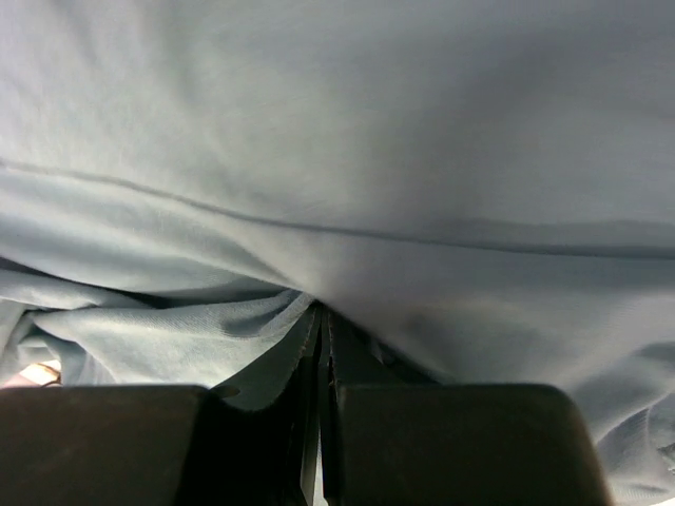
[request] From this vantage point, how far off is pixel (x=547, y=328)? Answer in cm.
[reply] 11.5 centimetres
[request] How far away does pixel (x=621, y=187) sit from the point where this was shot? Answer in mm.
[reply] 87 millimetres
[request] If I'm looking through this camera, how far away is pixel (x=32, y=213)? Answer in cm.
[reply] 15.4 centimetres
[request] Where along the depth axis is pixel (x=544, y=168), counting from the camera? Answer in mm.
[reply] 88 millimetres
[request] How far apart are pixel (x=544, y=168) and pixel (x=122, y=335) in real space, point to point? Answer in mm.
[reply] 176 millimetres
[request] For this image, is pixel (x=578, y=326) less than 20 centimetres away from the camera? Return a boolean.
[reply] true
